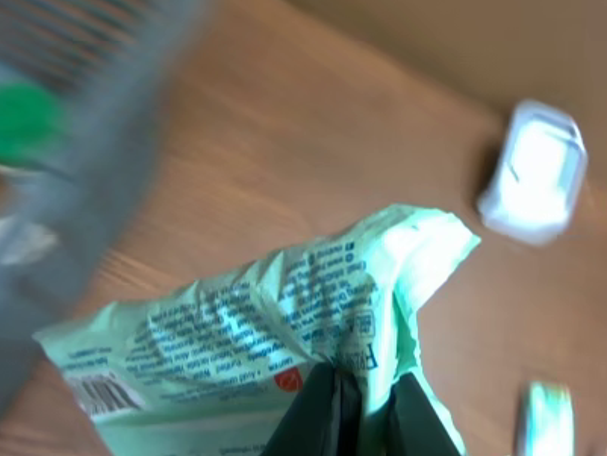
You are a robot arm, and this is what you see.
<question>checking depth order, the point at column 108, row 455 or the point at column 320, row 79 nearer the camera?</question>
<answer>The point at column 108, row 455</answer>
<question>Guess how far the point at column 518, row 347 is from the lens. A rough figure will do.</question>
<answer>54cm</answer>
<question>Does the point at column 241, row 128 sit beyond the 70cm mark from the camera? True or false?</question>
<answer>False</answer>
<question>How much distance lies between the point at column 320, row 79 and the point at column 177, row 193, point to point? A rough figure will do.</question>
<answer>23cm</answer>
